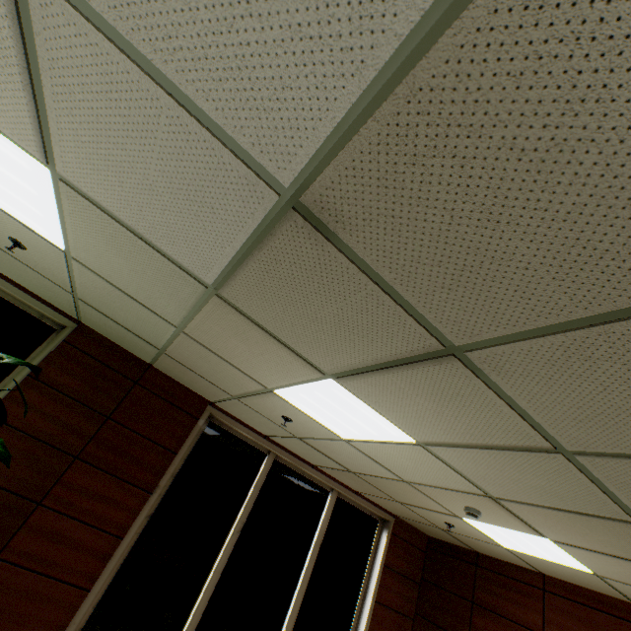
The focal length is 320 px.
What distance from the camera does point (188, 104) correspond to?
1052 mm

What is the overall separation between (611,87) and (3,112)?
2.24 metres

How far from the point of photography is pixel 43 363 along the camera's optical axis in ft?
12.3

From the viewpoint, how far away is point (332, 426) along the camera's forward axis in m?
3.14

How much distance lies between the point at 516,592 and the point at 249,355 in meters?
5.53

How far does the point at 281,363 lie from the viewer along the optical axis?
7.94 ft

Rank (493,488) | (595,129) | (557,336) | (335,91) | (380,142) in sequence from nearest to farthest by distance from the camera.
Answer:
(595,129) < (335,91) < (380,142) < (557,336) < (493,488)

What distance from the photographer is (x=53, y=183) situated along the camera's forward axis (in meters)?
1.77

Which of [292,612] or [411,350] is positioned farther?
[292,612]

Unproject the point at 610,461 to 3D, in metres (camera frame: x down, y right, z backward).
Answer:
(0.77, 1.55, -1.65)

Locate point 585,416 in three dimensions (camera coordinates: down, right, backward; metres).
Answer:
(0.47, 1.24, -1.45)

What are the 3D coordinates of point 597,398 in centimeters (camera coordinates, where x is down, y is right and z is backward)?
(35, 119, -133)

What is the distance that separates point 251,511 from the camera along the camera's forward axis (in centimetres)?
469

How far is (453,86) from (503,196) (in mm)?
317

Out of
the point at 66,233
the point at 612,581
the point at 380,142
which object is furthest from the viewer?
the point at 612,581

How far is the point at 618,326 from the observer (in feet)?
3.39

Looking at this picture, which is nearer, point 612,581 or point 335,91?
point 335,91

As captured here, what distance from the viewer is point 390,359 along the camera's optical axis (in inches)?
68.7

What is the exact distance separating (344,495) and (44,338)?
511 centimetres

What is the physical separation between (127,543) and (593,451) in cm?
460

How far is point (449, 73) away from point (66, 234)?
8.34ft

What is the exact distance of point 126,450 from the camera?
3.93 meters

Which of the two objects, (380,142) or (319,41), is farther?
(380,142)
